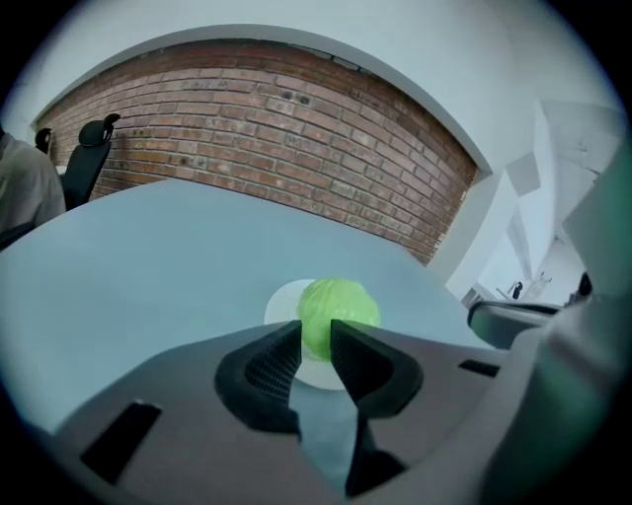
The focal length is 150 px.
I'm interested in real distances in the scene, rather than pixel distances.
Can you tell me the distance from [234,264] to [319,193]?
19.67 inches

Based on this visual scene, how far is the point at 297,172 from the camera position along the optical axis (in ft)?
1.842

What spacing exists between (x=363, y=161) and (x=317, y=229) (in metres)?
0.375

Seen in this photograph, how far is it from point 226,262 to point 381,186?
0.676m

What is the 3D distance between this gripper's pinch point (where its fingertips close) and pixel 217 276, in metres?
0.159

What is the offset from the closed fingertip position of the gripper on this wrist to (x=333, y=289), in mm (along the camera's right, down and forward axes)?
(7, -19, 18)

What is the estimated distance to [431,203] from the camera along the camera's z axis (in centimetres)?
67.6

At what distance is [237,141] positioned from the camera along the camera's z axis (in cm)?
47.2

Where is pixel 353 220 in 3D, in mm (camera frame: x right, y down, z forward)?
(175, -140, 684)

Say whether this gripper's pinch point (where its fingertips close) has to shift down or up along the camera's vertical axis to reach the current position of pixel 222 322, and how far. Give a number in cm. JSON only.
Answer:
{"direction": "down", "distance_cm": 2.2}

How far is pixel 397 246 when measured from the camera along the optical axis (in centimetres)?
70.3

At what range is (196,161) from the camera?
47.6cm

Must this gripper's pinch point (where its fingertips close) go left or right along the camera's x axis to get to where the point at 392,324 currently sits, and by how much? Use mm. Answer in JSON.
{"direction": "right", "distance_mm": 116}

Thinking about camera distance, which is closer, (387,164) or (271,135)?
(271,135)

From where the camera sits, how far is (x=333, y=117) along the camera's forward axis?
0.469 metres

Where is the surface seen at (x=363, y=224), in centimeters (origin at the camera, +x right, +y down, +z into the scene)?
(23.3, -12.5, 69.9)

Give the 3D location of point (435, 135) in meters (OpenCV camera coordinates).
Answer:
(0.591, -0.566, 0.502)

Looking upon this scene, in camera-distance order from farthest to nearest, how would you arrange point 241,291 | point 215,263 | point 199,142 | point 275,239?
point 199,142 → point 275,239 → point 215,263 → point 241,291

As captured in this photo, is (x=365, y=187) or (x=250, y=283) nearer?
(x=250, y=283)

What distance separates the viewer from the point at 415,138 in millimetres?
516

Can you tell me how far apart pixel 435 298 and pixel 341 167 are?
1.911 ft

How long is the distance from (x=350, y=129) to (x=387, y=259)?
0.531 metres

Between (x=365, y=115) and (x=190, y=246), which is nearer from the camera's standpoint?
(x=190, y=246)

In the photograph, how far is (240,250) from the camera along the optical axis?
0.248m

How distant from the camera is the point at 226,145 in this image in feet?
1.547

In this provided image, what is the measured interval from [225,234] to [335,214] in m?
0.491

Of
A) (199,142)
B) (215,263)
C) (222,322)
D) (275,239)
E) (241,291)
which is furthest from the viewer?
(199,142)
